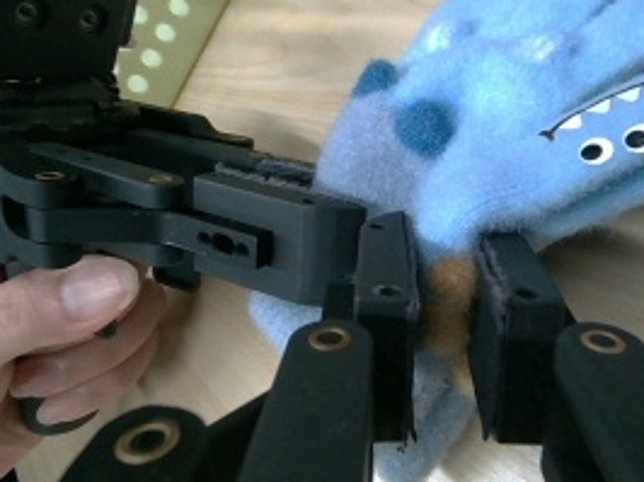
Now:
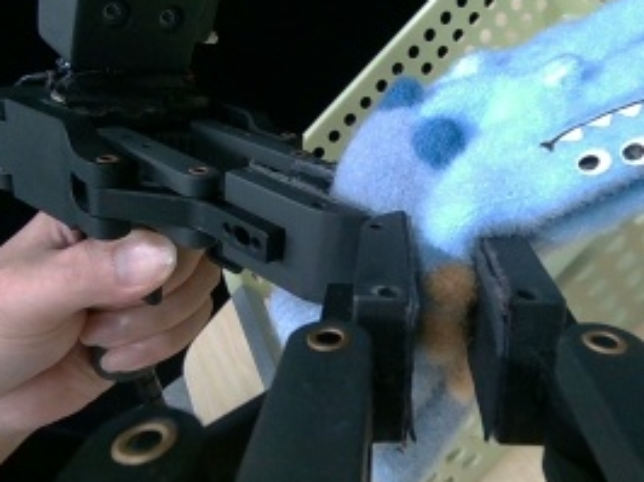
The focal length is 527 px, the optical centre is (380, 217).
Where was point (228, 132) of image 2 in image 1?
moved
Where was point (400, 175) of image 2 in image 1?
moved
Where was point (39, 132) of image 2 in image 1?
moved
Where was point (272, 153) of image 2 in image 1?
moved
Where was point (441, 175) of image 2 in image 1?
moved
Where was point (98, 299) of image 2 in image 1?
moved
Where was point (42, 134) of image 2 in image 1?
moved
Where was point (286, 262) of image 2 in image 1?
moved
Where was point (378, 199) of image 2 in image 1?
moved
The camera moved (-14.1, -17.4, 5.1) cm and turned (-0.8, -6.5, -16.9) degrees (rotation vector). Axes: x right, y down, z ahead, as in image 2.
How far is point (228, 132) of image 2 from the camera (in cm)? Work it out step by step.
Same point in image 1: it moved, so can't triangulate
Depth by eye ≈ 18.0 cm
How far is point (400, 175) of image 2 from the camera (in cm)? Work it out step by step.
Same point in image 1: it moved, so can't triangulate
Depth by eye ≈ 12.0 cm
